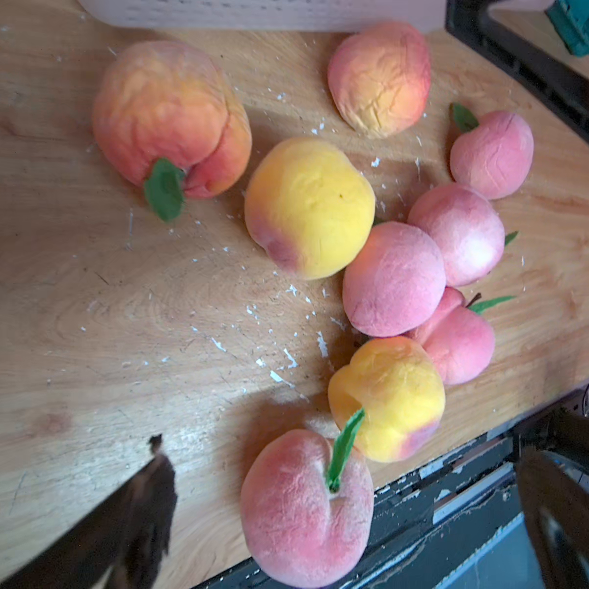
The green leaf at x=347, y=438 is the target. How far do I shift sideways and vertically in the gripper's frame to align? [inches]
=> right 0.3 in / down 3.2 in
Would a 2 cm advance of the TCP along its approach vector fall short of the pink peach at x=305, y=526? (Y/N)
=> Y
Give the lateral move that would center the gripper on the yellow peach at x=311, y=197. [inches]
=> left 0.5 in
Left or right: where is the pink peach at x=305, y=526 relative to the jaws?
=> left
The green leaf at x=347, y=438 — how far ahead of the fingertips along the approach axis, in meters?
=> 0.078 m
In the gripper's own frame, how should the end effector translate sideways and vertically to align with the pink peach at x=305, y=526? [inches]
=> left 0.6 in / down 3.7 in
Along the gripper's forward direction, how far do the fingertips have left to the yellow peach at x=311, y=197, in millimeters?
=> 114 mm
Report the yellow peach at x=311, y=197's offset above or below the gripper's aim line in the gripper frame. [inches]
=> up 1.9 in
